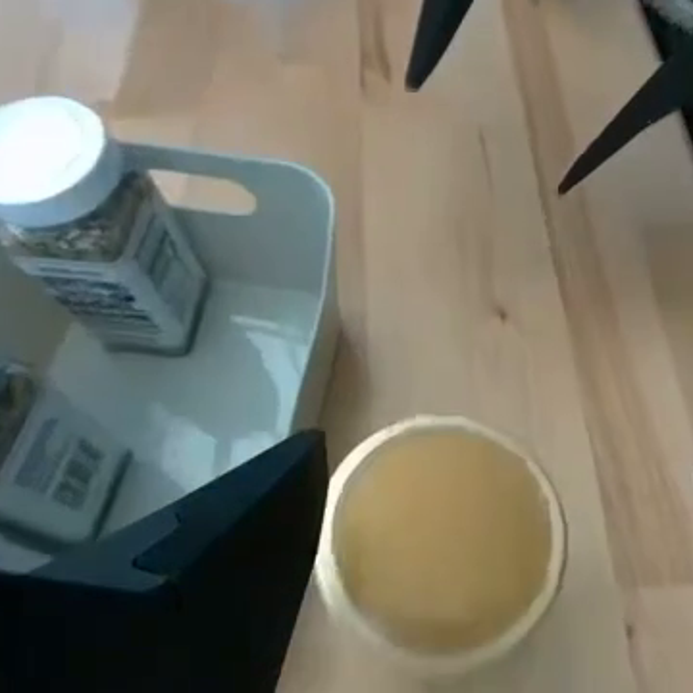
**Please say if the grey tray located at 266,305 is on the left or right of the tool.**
Hmm, left.

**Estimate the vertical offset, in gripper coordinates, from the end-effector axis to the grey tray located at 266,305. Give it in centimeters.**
It's 2.4 centimeters down.

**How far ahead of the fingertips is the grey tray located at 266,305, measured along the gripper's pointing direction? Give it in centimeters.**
About 18.8 centimeters, forward only.

